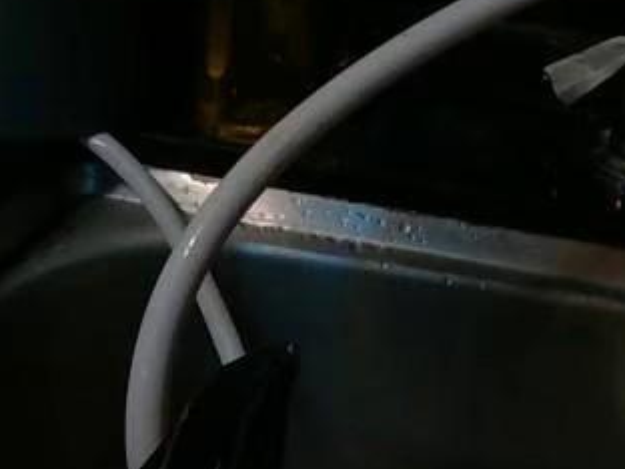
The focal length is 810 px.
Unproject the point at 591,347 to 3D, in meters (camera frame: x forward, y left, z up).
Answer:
(0.344, -0.124, -0.050)

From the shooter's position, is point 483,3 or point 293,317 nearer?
point 483,3

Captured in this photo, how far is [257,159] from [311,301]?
0.470 feet

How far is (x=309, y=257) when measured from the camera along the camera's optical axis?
358mm

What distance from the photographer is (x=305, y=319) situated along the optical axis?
0.371 m

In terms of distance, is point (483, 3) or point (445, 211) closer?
point (483, 3)

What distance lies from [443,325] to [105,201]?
0.163m

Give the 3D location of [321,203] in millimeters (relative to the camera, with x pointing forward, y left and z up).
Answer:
(369, -5, 14)

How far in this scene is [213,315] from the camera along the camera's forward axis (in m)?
0.351

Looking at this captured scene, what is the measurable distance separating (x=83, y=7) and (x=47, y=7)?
1.4 centimetres

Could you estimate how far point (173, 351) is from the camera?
223mm

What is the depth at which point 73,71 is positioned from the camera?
366 millimetres

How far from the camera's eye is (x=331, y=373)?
0.381 m

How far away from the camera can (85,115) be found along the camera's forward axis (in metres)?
0.378

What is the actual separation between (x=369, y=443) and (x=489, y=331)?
90mm

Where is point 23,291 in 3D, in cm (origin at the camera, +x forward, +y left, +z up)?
(33.9, 11.3, -2.3)

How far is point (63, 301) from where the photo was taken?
350 mm

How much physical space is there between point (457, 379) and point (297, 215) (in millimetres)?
105

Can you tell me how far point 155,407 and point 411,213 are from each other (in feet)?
0.584

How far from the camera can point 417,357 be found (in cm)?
36.7

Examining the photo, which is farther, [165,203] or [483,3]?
[165,203]
